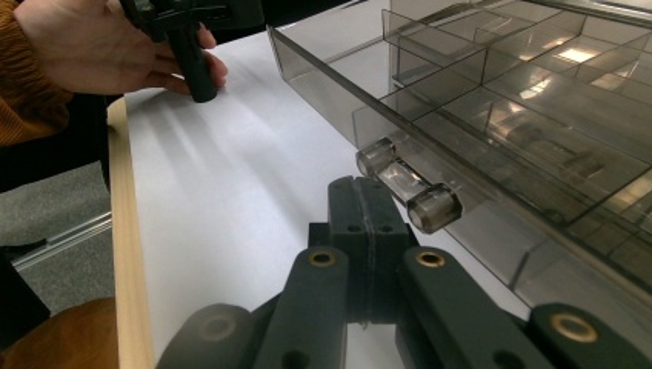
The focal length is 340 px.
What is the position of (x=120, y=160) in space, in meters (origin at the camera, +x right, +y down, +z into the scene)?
(-0.187, -0.021, 0.303)

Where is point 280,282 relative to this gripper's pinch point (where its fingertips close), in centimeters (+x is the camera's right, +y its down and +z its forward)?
(-3.2, 4.4, 5.9)

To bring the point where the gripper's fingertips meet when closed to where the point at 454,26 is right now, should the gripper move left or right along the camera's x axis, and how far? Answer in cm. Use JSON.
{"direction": "right", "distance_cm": 7.5}

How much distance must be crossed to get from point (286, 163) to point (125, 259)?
4.91 inches

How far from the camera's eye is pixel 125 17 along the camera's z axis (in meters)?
0.27

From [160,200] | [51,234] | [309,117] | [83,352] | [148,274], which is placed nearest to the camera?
[148,274]

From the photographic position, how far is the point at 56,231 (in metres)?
1.23

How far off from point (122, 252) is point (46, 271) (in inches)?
47.14

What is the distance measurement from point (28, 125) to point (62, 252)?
1150mm

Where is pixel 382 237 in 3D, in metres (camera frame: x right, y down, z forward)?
(0.013, 0.012, 0.077)

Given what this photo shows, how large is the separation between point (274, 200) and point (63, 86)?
0.22 m

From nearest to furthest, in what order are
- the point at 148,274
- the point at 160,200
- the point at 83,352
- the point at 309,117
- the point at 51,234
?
1. the point at 148,274
2. the point at 160,200
3. the point at 309,117
4. the point at 83,352
5. the point at 51,234

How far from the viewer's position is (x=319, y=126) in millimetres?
264

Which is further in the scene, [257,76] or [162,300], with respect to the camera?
[257,76]

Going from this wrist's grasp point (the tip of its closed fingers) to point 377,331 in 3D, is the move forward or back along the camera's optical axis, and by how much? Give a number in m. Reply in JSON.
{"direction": "forward", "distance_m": 0.033}

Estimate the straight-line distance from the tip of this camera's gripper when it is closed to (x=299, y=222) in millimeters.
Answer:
90

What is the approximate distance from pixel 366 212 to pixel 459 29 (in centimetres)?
18.6

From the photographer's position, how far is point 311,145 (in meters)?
0.25

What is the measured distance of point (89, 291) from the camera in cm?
101.4

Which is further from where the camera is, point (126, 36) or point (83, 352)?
point (83, 352)

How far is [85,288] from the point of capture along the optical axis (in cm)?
102.7

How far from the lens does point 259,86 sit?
0.33 m

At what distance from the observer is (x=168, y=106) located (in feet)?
1.06

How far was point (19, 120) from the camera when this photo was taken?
0.812 feet

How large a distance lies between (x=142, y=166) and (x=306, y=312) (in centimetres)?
25.0

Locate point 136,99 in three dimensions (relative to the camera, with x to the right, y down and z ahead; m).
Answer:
(-0.198, -0.089, 0.347)

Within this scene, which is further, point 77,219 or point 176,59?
point 77,219
